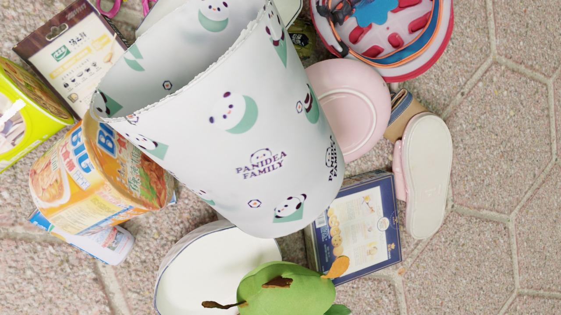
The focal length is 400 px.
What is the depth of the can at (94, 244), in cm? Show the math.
Opposite edges: (36, 208), (126, 257)
True span ≈ 14.3 cm
Apparent span = √((126 - 36)² + (257 - 208)²) = 102 px
Distance from the camera = focal length × true span / apparent span = 400 × 14.3 / 102 = 56.1 cm
